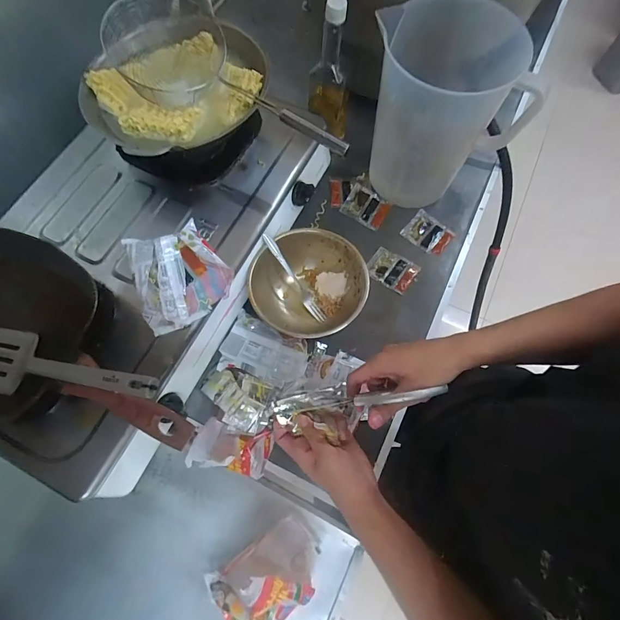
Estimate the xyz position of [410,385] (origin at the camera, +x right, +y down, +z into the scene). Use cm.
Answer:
(11.4, 8.6, 41.1)

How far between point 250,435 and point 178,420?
0.500 ft

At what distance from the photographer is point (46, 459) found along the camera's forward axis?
0.454m

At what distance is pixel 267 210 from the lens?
59.4 centimetres

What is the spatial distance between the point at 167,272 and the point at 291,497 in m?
0.378

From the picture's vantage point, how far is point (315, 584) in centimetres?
49.6

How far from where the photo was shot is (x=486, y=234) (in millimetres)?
889

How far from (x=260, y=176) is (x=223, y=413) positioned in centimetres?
39.0

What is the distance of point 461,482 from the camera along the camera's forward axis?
45.0 cm

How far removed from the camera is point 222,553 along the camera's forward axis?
1.734 ft

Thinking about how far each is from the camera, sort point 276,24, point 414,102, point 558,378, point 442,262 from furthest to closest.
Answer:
1. point 276,24
2. point 442,262
3. point 414,102
4. point 558,378

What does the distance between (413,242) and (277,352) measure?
1.107 feet

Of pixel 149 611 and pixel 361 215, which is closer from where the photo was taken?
pixel 149 611

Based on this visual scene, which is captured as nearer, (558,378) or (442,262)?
(558,378)

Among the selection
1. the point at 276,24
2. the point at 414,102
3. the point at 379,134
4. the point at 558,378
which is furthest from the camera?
the point at 276,24

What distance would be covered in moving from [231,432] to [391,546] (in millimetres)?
263

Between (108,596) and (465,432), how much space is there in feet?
1.804

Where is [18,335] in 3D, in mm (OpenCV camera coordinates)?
(-383, 33, 475)

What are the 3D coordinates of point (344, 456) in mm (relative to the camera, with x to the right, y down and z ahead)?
(39, 170, 418)

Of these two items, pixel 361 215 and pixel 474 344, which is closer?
pixel 474 344

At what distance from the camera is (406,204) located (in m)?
0.710

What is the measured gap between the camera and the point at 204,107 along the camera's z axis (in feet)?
1.805

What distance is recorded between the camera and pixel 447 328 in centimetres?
106.7
